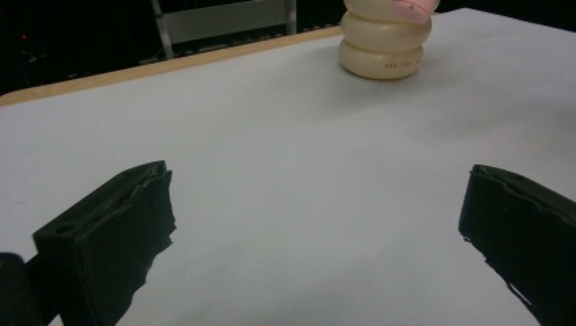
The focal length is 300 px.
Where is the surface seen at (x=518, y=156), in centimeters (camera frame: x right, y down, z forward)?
(19.0, -0.5, 24.1)

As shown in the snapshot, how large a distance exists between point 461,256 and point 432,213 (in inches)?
1.27

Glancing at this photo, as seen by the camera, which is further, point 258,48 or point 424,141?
point 258,48

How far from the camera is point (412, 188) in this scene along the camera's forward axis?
216mm

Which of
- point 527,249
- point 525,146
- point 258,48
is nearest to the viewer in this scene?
point 527,249

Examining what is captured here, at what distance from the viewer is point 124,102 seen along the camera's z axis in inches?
12.72

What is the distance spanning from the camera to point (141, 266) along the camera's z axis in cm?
7.2

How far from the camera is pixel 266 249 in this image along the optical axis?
0.179 metres

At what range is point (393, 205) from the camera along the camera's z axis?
0.203 m

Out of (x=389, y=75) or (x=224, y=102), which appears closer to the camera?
(x=224, y=102)

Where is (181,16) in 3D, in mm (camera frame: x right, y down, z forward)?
(-565, -776, 1553)

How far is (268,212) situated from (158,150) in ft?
0.399

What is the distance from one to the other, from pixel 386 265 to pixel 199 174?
15.0 centimetres

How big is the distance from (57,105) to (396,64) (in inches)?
14.89

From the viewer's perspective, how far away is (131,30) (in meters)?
1.524

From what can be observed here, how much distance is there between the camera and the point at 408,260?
6.77 inches

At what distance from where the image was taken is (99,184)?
0.224 metres

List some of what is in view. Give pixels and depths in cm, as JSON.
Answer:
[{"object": "holder", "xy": [385, 46], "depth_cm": 32.2}]
